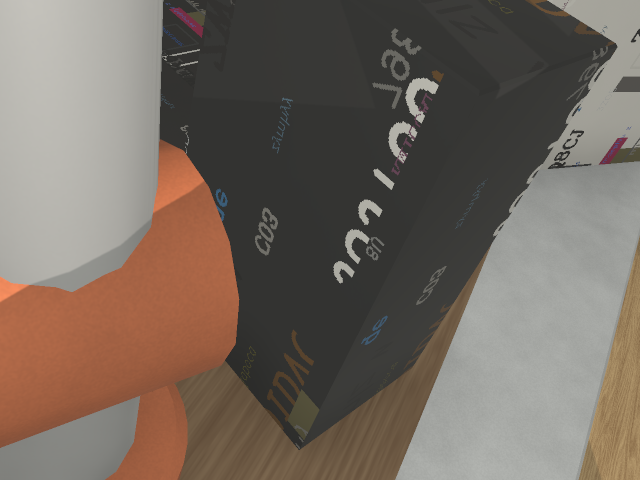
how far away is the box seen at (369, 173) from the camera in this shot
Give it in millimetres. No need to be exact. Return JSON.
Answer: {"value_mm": 167}
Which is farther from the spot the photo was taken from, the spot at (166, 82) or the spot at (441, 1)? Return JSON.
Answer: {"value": "spot at (166, 82)"}
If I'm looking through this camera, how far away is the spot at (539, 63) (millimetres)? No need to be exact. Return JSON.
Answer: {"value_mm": 154}
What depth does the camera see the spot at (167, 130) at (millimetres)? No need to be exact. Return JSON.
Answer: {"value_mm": 338}
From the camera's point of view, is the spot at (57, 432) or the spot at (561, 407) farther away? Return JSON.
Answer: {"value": "spot at (561, 407)"}
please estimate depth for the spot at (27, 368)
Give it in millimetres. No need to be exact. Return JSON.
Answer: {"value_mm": 119}
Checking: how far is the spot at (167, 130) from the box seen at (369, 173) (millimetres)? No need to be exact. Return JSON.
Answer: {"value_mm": 198}
